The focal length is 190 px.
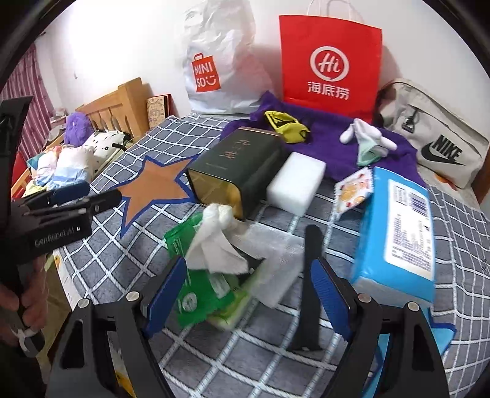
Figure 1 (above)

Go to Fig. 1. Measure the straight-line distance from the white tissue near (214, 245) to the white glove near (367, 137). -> Approximately 31 centimeters
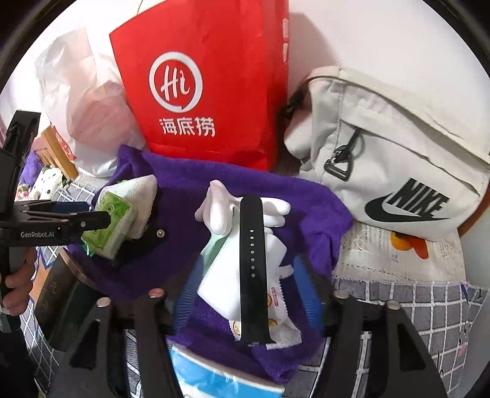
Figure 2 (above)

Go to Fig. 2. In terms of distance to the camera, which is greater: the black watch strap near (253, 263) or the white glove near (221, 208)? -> The white glove
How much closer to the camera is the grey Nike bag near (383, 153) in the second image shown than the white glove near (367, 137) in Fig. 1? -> 12 centimeters
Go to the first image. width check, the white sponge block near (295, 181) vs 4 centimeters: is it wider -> Yes
